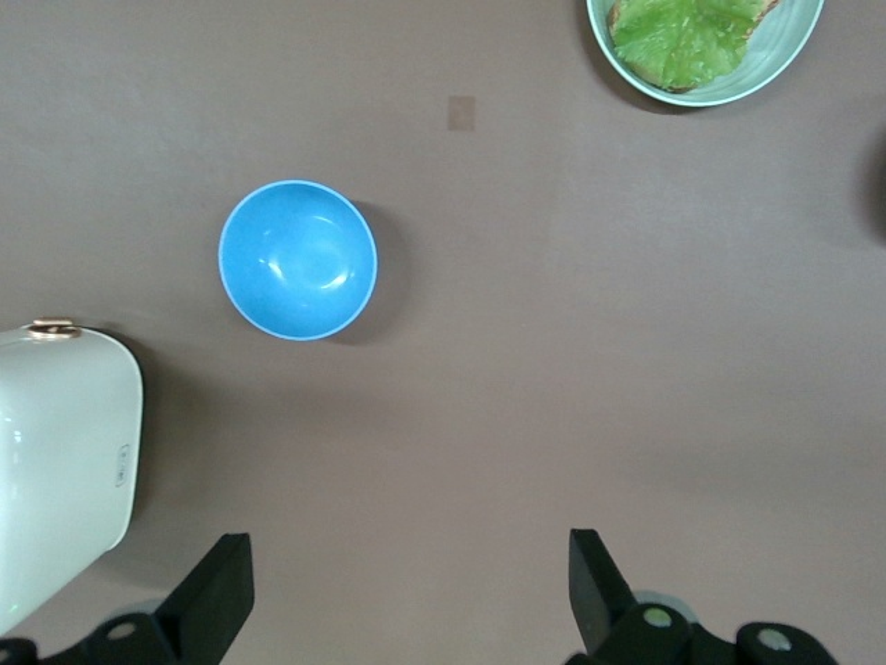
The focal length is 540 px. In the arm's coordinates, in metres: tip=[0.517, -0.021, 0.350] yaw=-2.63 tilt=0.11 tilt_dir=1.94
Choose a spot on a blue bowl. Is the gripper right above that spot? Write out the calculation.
Blue bowl: pixel (296, 248)
Going straight down, the gripper lands at: (442, 331)
Error right in the picture ≈ -0.132 m
Error up in the picture ≈ 0.082 m
Picture right, in the arm's axes = (cos(yaw), sin(yaw)) = (cos(-2.63), sin(-2.63)) = (-0.872, -0.490)
Picture up, in the arm's axes = (-sin(yaw), cos(yaw)) = (0.490, -0.872)
Move = error right · picture right + error up · picture up = -0.132 · (-0.872, -0.490) + 0.082 · (0.490, -0.872) = (0.155, -0.007) m
New position = tip + move = (0.517, -0.021) + (0.155, -0.007) = (0.672, -0.028) m
Distance to move = √(0.155² + (-0.007)²) = 0.155 m
Lined up (within 0.02 m)? 0.155 ≥ 0.02, so no
